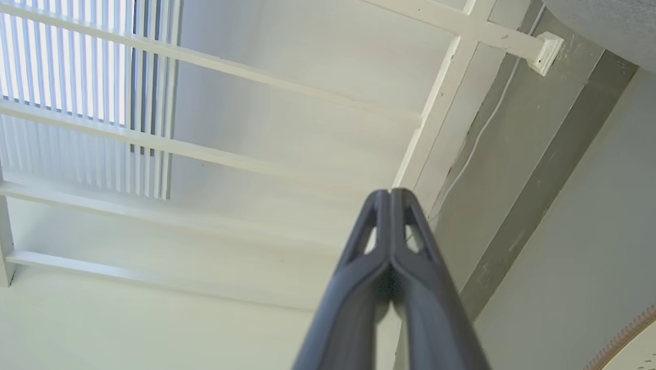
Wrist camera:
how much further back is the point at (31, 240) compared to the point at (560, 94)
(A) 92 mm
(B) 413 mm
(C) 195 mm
B
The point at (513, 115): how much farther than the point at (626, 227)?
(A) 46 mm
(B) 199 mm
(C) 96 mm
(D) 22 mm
B
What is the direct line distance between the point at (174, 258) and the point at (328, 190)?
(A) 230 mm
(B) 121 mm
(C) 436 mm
C
